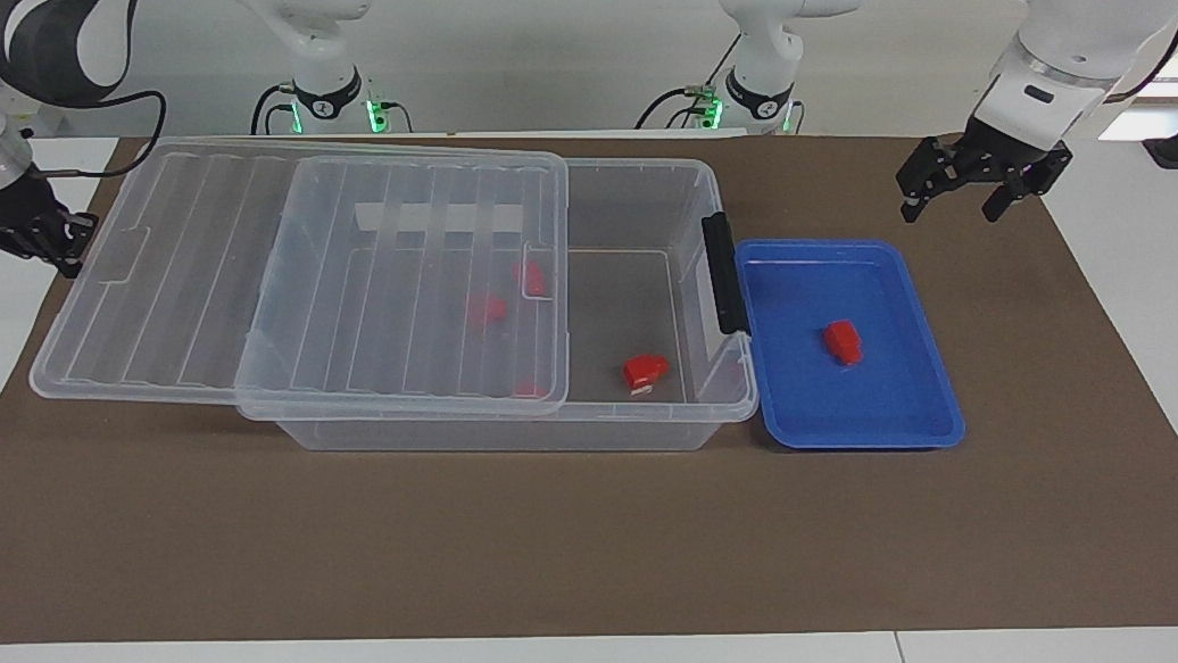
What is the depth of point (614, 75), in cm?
192.6
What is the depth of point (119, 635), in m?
0.78
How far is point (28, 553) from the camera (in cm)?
82.5
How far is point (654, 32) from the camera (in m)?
1.81
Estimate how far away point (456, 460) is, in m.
0.90
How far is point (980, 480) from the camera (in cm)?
90.1
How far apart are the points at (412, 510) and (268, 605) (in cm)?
18.6
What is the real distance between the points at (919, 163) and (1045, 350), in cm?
53.6
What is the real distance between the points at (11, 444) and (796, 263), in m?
1.12
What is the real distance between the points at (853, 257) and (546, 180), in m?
0.50
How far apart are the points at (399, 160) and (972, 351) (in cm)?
86.5
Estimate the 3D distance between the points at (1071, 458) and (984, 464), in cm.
12.3
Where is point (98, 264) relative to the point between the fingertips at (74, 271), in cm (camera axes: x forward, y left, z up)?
-2.9, -4.8, 0.8
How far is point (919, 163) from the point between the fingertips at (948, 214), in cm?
10.4
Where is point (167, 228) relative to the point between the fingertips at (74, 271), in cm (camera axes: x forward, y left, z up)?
2.8, -9.8, 5.4
